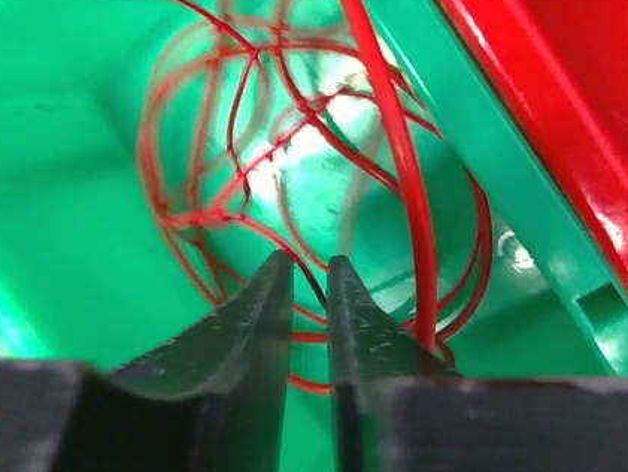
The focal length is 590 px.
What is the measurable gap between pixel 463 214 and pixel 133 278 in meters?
0.099

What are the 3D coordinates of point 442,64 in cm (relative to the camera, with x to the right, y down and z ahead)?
(2.2, -2.9, 9.6)

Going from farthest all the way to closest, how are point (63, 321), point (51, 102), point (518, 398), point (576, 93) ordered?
point (51, 102), point (63, 321), point (576, 93), point (518, 398)

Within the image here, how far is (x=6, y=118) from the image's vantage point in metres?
0.157

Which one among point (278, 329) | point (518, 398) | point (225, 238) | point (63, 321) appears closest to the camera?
point (518, 398)

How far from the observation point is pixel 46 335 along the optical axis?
0.136 metres

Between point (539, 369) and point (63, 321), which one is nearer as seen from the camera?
point (63, 321)

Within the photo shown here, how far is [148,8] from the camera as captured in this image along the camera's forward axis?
16.2cm

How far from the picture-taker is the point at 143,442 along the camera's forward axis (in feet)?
0.158

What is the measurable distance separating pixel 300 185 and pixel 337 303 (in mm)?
86

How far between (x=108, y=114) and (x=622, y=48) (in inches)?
6.33

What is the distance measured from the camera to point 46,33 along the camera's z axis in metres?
0.142

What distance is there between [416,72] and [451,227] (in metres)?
0.088

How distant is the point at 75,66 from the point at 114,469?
15.2cm

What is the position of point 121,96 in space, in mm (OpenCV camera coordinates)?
(-65, -47, 196)

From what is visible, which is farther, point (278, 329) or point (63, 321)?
point (63, 321)

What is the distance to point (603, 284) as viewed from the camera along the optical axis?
0.098 m

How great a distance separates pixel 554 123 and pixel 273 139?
10.7cm

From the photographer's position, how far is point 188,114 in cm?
19.1

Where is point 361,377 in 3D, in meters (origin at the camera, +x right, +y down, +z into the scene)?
(0.006, 0.018, 0.075)

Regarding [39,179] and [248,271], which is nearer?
[39,179]

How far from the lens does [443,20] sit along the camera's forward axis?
0.094m

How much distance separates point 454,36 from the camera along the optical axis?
0.095 m
